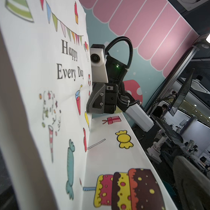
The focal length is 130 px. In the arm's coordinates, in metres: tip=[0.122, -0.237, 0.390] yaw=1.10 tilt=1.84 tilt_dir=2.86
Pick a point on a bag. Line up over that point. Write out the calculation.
Bag: pixel (55, 101)
Going straight down, the gripper lands at: (90, 195)
Offset right in the picture ≈ -0.057 m
Offset up in the picture ≈ -0.002 m
Picture right, in the arm's axes = (cos(yaw), sin(yaw)) = (cos(1.10), sin(1.10)) = (0.454, 0.891)
Picture up, in the arm's axes = (-sin(yaw), cos(yaw)) = (-0.891, 0.454)
Move = offset right × picture right + offset up × picture up = -0.057 × (0.454, 0.891) + (-0.002) × (-0.891, 0.454) = (-0.024, -0.052) m
Target = tip + move = (0.122, -0.237) + (-0.024, -0.052) = (0.098, -0.289) m
Length of the move = √((-0.024)² + (-0.052)²) = 0.057 m
Lined up before moving (within 0.02 m)? 0.057 ≥ 0.02, so no
